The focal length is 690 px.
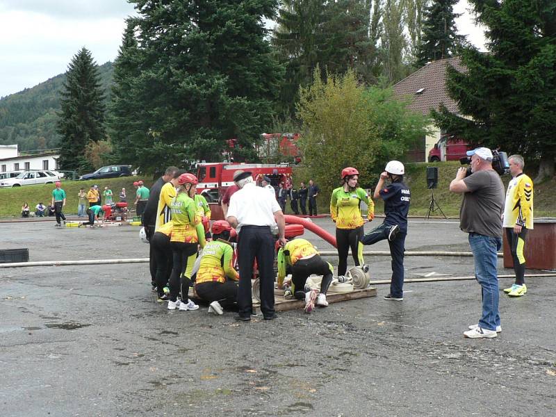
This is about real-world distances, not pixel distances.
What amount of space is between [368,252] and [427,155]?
32132 millimetres

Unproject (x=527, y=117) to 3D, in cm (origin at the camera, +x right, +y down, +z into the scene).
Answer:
(1136, -416, 3148)

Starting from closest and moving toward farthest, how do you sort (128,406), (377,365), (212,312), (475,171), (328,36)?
(128,406) < (377,365) < (475,171) < (212,312) < (328,36)

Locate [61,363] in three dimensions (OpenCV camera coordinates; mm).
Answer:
(-2074, 1488, 6633)

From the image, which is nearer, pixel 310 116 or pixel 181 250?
pixel 181 250

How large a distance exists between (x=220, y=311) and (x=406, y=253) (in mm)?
8102

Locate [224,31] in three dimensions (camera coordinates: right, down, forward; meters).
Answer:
(-3.37, -11.21, 43.88)

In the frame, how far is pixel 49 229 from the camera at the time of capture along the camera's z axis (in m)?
29.8

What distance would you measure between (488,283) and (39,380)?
4.70m

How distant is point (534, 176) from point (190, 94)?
21.4m

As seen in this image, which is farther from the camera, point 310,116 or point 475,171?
point 310,116

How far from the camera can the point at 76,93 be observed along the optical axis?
70.9 m

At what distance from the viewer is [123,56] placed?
4675cm

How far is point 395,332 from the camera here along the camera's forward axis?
7891 millimetres

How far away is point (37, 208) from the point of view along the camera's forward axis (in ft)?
143

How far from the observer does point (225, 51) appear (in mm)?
45500

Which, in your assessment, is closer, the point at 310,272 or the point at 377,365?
the point at 377,365

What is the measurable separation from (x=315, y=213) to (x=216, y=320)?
2846 cm

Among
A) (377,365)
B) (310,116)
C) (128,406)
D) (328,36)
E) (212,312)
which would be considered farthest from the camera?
(328,36)

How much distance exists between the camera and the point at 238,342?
294 inches

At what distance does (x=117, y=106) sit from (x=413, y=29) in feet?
102

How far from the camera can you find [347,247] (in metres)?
11.4

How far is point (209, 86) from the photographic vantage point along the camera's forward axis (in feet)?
143
